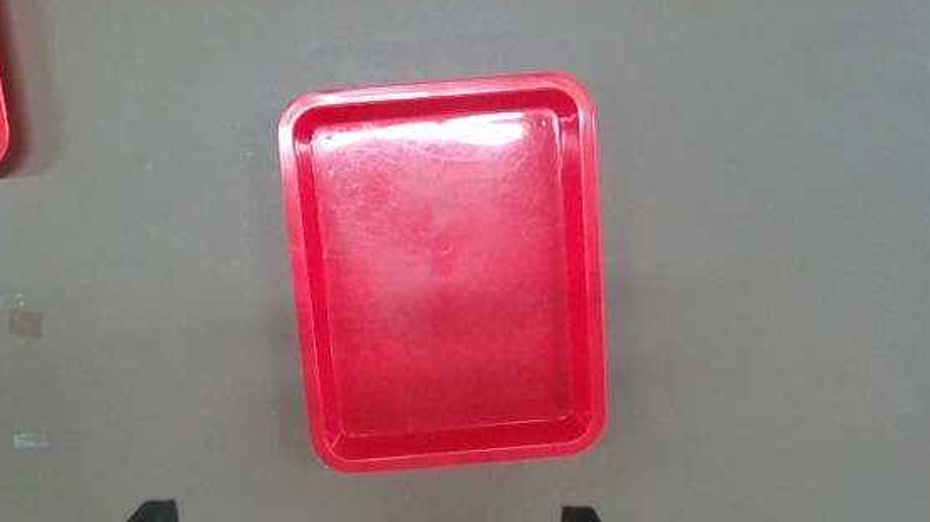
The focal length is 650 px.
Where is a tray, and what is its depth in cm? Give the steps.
Location: (442, 197)
Opposite edges: (432, 82), (464, 464)
Apparent span = sqrt((464 - 432)^2 + (464 - 82)^2) = 383 px
Actual span: about 33.0 cm
Distance from the camera = focal length * actual span / apparent span = 650 * 33.0 / 383 = 56.0 cm
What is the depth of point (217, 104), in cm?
56.0
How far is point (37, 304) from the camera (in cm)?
58.4
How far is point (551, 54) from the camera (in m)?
0.557
